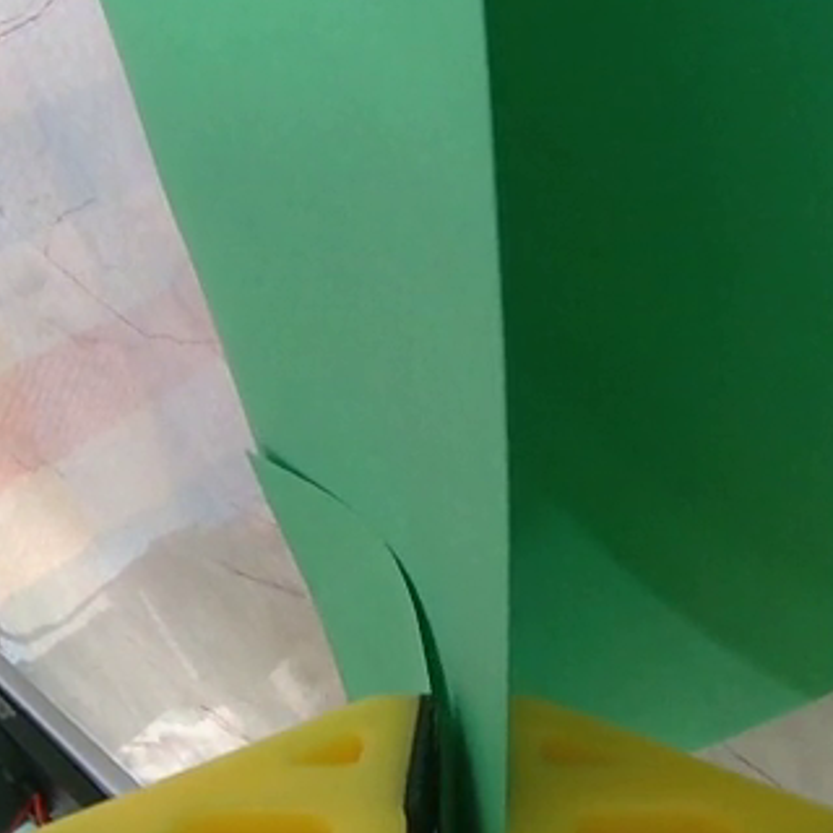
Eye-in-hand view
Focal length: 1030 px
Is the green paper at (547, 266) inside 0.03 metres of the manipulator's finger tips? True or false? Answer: False.
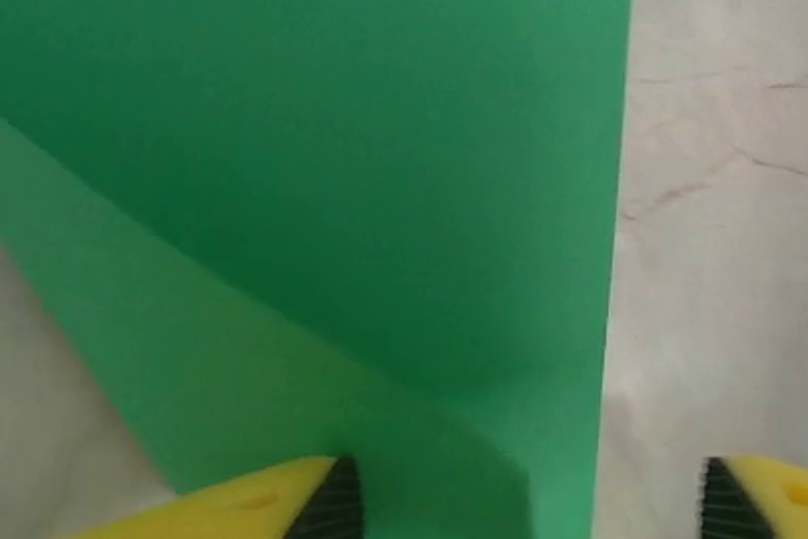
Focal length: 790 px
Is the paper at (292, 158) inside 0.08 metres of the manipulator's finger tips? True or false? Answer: True.
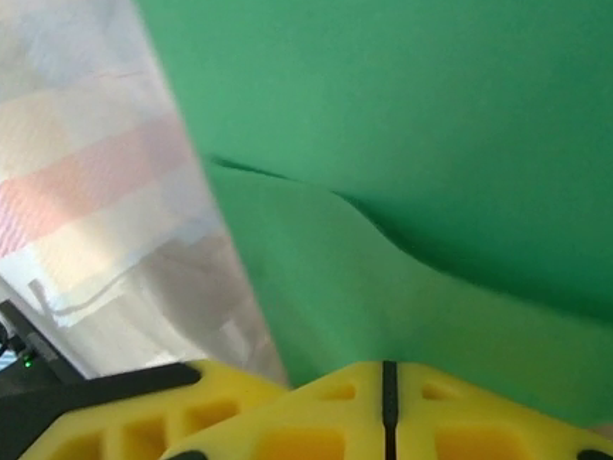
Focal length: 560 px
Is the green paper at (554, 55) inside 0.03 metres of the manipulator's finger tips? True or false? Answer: False.
